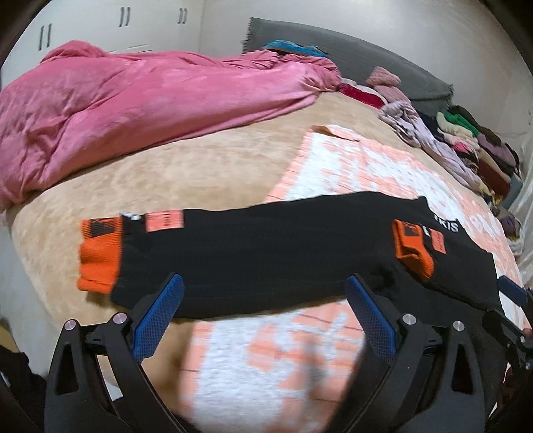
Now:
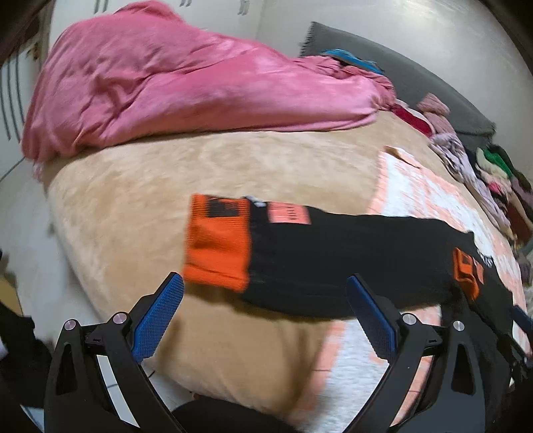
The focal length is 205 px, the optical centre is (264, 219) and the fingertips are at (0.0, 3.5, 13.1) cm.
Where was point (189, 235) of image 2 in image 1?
[79, 254]
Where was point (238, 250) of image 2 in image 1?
[110, 262]
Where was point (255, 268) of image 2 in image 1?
[125, 275]
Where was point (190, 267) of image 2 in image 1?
[81, 279]
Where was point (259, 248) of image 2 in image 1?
[131, 258]
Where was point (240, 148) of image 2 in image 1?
[145, 165]
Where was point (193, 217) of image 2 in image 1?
[84, 239]
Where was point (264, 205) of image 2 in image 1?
[140, 218]
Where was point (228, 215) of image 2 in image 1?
[106, 232]
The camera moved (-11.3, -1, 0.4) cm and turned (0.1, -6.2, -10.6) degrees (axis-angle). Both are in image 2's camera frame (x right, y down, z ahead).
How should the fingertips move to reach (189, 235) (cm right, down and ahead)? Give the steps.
In image 1: (79, 254)
Lens distortion: too large to triangulate
Depth ~ 15.3 cm
Right of the camera ~ -5.9 cm
Down from the camera ~ 1.3 cm
Offset = (right, down, depth) - fingertips = (-5.9, 1.3, 15.3) - (0.0, 3.5, 13.1) = (-5.9, -2.2, 2.2) cm
Between the fingers? no
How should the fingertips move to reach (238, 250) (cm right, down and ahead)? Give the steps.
In image 1: (110, 262)
Lens distortion: too large to triangulate
Depth ~ 16.1 cm
Right of the camera = (x - centre x) * depth / focal length = (238 - 264) * 16.1 / 205 = -2.0 cm
Down from the camera = (y - centre y) * depth / focal length = (250 - 219) * 16.1 / 205 = 2.4 cm
Offset = (right, down, depth) - fingertips = (-2.0, 2.4, 16.1) - (0.0, 3.5, 13.1) = (-2.0, -1.1, 3.0) cm
Between the fingers? no
